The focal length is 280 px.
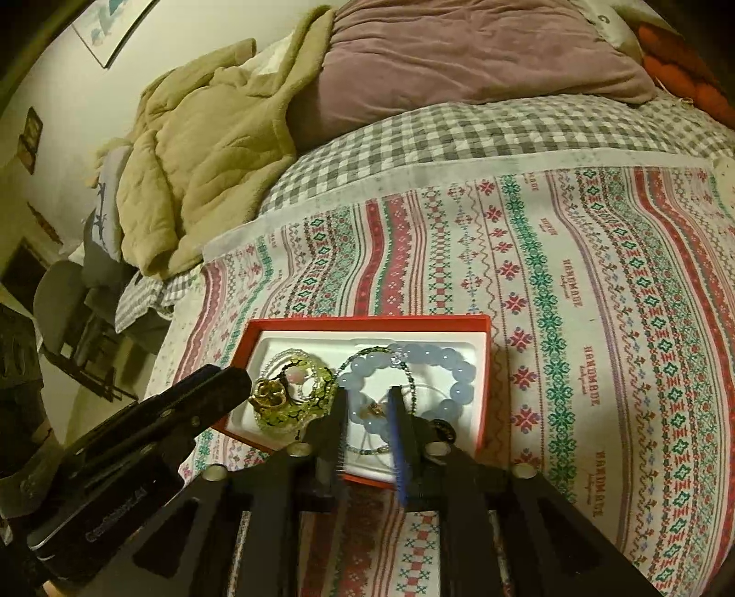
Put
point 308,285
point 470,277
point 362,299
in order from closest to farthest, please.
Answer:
point 470,277 → point 362,299 → point 308,285

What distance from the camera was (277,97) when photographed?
379 millimetres

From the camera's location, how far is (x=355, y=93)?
1.284 ft

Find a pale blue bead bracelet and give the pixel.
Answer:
[441, 372]

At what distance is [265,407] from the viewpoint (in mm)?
179

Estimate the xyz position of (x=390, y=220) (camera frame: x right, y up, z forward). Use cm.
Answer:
(2.3, 10.9, 28.7)

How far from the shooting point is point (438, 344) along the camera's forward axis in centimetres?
15.7

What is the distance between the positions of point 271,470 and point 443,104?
19.65 inches

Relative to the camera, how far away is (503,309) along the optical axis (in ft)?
0.618

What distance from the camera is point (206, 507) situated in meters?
0.049

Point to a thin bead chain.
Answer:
(413, 389)

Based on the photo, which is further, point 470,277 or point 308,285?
point 308,285

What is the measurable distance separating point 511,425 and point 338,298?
17.7 cm

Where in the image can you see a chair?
(69, 299)

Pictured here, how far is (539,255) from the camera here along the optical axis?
0.617 feet

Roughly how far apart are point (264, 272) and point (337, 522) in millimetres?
313

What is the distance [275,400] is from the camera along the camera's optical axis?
179 millimetres

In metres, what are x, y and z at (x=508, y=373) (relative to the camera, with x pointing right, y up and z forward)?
(0.091, -0.033, 0.168)

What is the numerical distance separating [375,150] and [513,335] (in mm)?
287

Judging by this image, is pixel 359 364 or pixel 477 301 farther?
pixel 477 301
